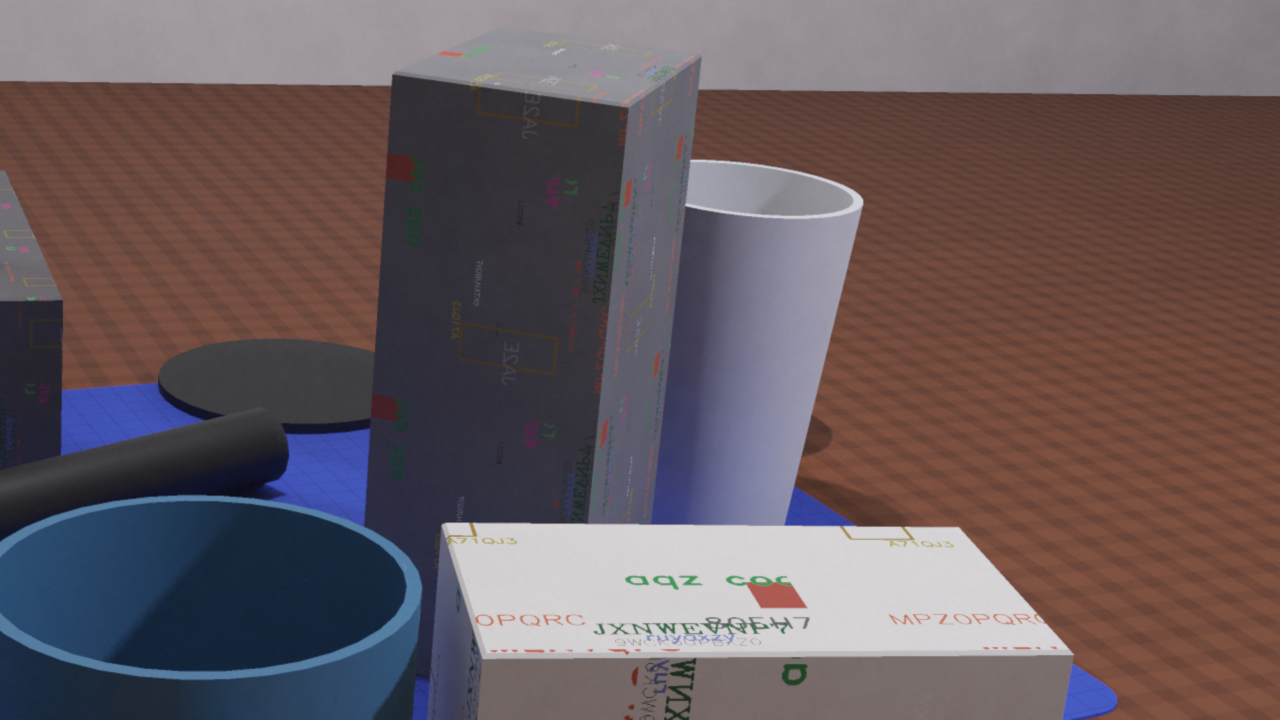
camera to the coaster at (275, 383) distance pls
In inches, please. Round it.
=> ~29 in
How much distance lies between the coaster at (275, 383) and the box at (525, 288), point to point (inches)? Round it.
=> ~10 in
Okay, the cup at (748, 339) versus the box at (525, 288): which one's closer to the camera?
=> the box
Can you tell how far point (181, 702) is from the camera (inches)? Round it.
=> ~14 in
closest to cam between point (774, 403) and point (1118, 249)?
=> point (774, 403)
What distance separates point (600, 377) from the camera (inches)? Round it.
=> ~20 in
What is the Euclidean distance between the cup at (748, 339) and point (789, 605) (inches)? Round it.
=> ~9 in
